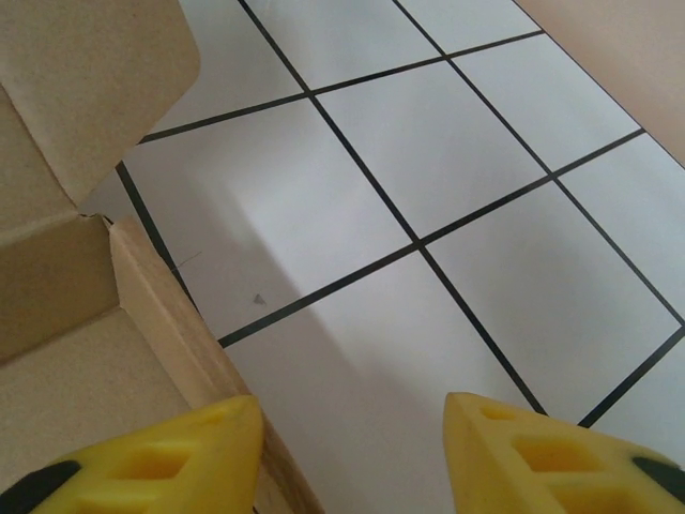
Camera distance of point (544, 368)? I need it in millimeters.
Estimated at 179 mm.
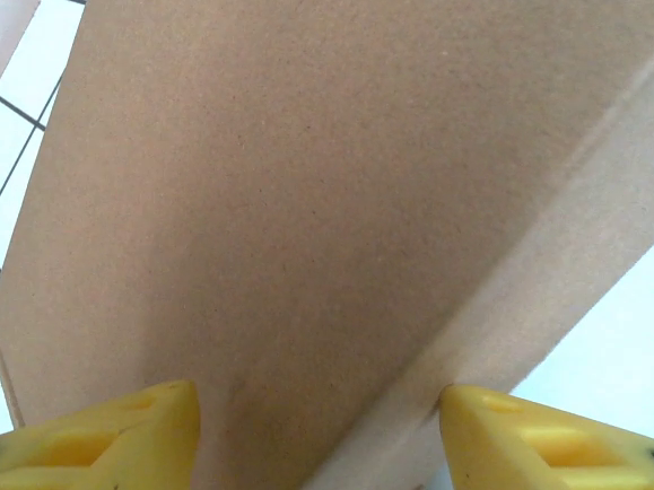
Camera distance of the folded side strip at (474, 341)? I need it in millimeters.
Estimated at 84 mm.
